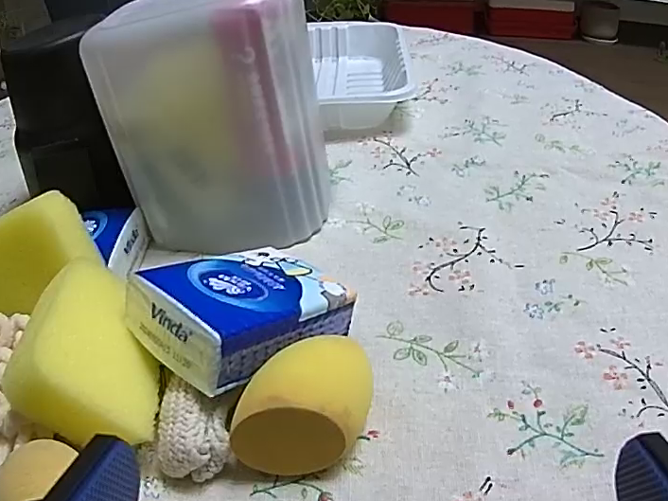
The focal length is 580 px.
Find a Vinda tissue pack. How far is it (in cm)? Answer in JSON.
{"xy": [237, 317], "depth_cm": 18.5}
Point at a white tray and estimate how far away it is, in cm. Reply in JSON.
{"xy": [360, 76], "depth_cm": 48.0}
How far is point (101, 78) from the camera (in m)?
0.237
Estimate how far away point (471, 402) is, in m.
0.212
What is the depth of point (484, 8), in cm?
202.9
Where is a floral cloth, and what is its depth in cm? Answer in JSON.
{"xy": [564, 223], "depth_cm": 30.0}
